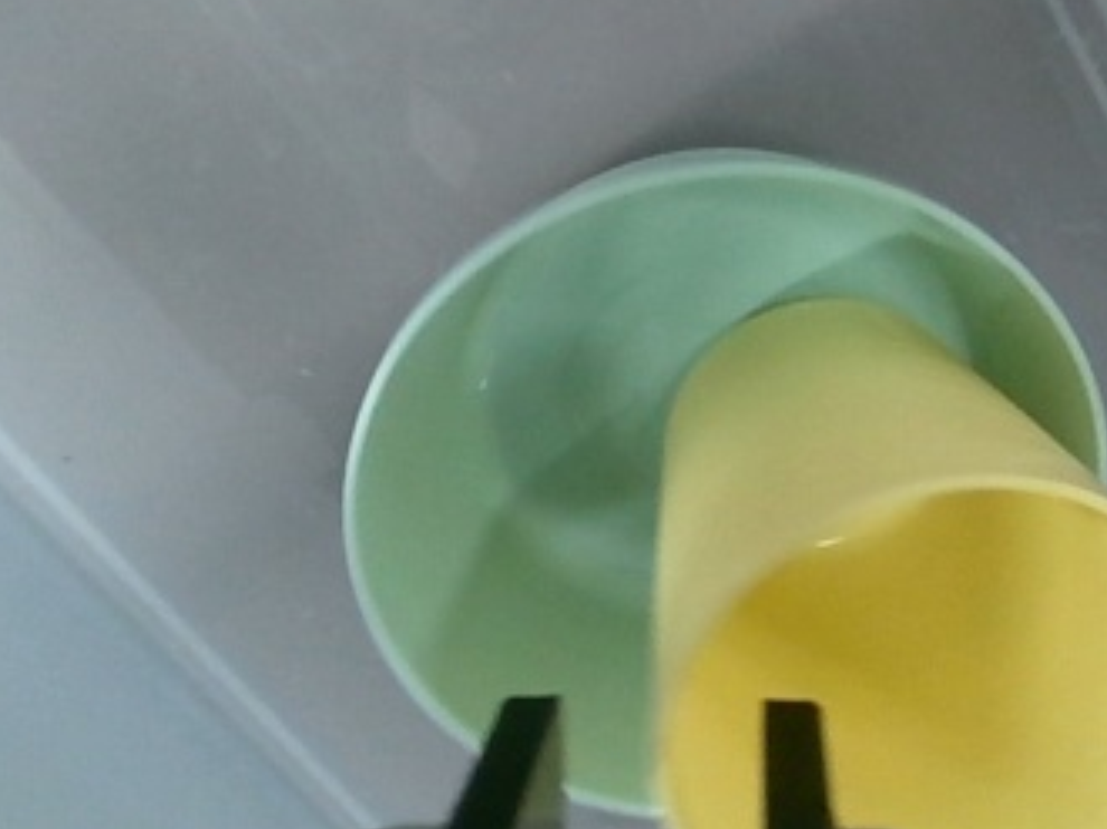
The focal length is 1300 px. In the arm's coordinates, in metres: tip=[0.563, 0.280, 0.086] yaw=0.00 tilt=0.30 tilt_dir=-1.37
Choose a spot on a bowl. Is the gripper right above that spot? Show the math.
Bowl: at (531, 437)
Spot straight below the gripper: (660, 774)
Error right in the image: about -0.022 m
Error up in the image: about 0.007 m
Image right, in the arm's axes = (cos(yaw), sin(yaw)) = (cos(0.00), sin(0.00)) = (1.000, 0.000)
Image up, in the arm's axes = (-sin(yaw), cos(yaw)) = (0.000, 1.000)
Move = error right * image right + error up * image up = -0.022 * (1.000, 0.000) + 0.007 * (0.000, 1.000) = (-0.022, 0.007) m
New position = tip + move = (0.563, 0.280) + (-0.022, 0.007) = (0.541, 0.287) m
Distance to move = sqrt((-0.022)^2 + 0.007^2) = 0.023 m
Lined up (within 0.02 m)? 0.023 >= 0.02, so no
